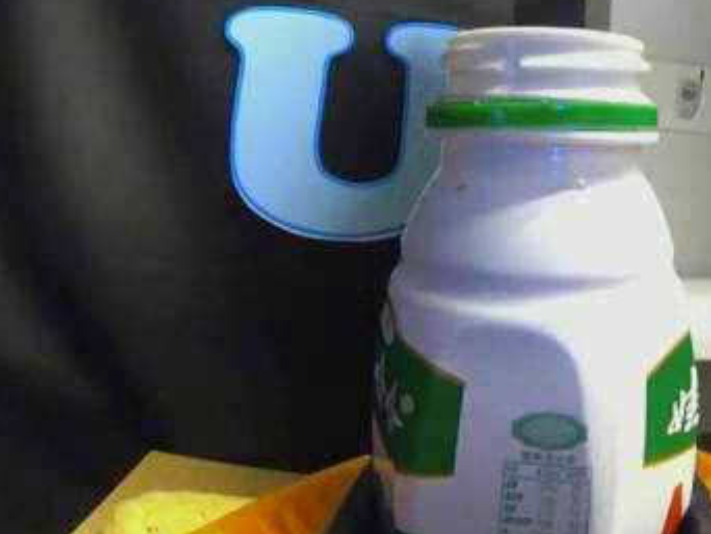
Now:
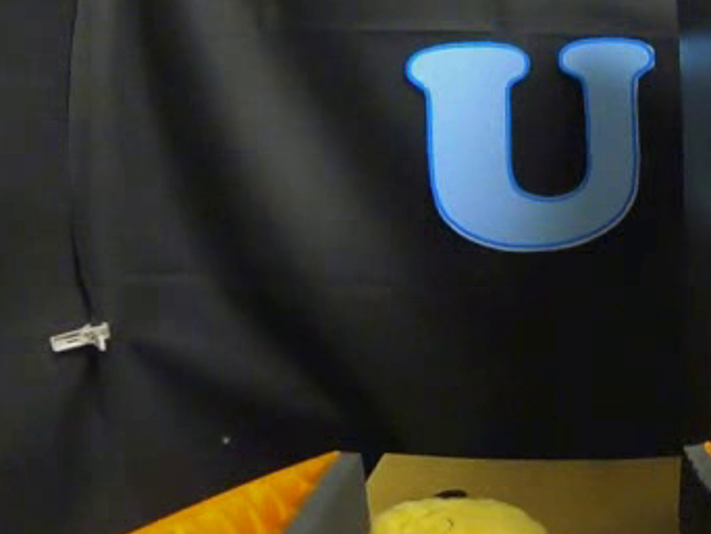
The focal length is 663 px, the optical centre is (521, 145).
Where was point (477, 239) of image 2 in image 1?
[273, 221]
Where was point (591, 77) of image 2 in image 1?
[416, 62]
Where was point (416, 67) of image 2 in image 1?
[237, 27]
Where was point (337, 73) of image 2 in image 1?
[155, 23]
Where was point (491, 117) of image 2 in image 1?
[305, 89]
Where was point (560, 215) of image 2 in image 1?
[364, 203]
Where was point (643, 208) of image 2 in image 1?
hidden
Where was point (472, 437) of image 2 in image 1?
[244, 444]
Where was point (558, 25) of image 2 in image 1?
[390, 5]
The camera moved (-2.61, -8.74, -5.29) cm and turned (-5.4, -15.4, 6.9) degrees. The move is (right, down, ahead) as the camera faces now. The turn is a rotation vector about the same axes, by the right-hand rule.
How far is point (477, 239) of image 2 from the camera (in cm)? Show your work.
Match in image 1: (273, 221)
Lens distortion: too large to triangulate
Estimated depth ~ 83.6 cm
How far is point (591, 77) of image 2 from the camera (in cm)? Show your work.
Match in image 1: (416, 62)
Lens distortion: too large to triangulate
Estimated depth ~ 82.2 cm
